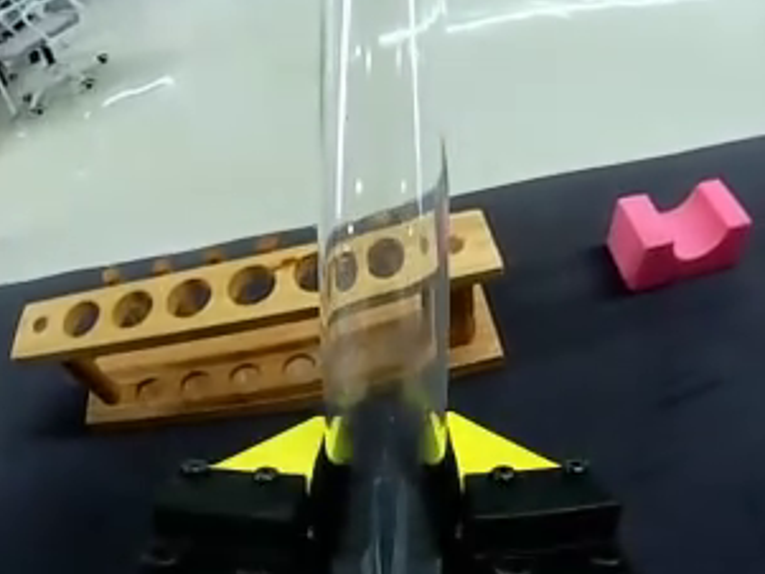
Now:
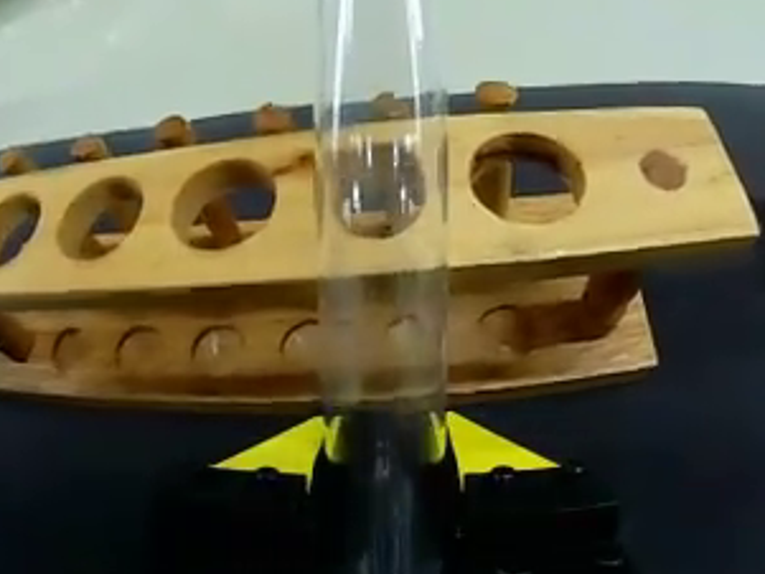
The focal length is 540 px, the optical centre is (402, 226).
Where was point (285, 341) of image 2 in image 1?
[286, 368]
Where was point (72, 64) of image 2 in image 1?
[55, 201]
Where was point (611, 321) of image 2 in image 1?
[469, 330]
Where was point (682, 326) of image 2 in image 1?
[533, 332]
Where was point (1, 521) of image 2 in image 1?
[101, 515]
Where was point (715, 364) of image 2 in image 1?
[555, 352]
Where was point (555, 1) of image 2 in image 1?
[494, 97]
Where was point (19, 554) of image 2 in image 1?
[116, 533]
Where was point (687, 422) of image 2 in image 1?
[537, 388]
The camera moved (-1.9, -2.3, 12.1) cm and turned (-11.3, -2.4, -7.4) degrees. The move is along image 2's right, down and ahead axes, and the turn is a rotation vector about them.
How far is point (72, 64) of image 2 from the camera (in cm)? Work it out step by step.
In image 1: (55, 201)
Lens distortion: too large to triangulate
Depth by eye ~ 166.9 cm
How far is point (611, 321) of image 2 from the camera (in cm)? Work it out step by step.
In image 1: (469, 330)
Lens distortion: too large to triangulate
Depth by eye ~ 14.6 cm
